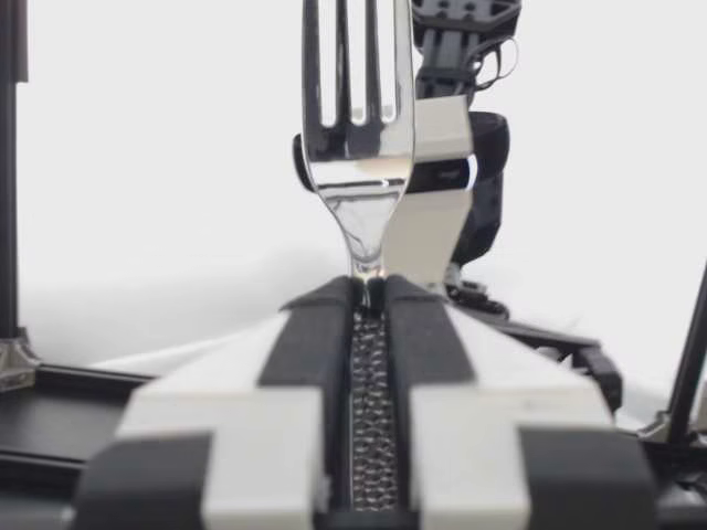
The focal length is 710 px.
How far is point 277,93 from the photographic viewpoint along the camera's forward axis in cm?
87.4

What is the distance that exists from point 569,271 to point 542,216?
0.079m

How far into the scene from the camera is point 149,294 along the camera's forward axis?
0.904 m

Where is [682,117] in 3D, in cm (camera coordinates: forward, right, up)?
(82.5, 35.9, 16.9)

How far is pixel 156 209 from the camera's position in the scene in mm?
879

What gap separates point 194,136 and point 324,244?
0.215 metres

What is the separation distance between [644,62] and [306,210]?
0.449 metres

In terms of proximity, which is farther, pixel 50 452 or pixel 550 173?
pixel 550 173

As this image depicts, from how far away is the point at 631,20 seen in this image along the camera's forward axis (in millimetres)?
820

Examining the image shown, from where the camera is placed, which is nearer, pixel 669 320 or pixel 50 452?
pixel 50 452

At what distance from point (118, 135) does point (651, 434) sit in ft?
2.308

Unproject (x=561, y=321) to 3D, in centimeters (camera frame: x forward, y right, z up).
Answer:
(93.5, 24.7, -8.0)

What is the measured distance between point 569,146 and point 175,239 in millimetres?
509

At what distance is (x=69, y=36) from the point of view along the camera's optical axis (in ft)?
2.623

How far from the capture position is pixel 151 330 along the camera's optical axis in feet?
3.008

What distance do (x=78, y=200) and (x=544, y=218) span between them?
0.580 m

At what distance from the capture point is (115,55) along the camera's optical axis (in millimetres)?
818

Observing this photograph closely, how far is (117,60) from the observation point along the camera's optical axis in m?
0.820

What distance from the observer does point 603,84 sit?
33.31 inches

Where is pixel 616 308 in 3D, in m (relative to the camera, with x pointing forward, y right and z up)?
(0.904, 0.310, -0.061)

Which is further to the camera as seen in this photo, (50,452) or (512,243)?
(512,243)
